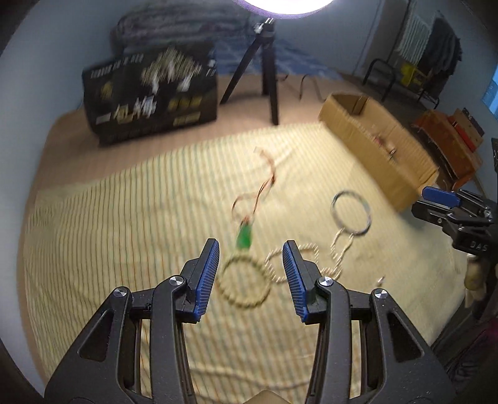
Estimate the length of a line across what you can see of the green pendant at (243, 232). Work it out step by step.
Physical size ≈ 3.2 cm
Edges: (243, 222), (243, 249)
Apparent size = 249 - 222 = 27 px
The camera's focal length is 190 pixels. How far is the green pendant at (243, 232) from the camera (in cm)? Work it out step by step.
Depth = focal length * physical size / apparent size = 190 * 3.2 / 27 = 22.5 cm
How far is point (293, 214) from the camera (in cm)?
24.4
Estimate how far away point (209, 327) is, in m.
0.163
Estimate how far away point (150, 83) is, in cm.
23.8
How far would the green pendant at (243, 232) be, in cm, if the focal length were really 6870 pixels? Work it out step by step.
Depth = focal length * physical size / apparent size = 6870 * 3.2 / 27 = 814.2 cm
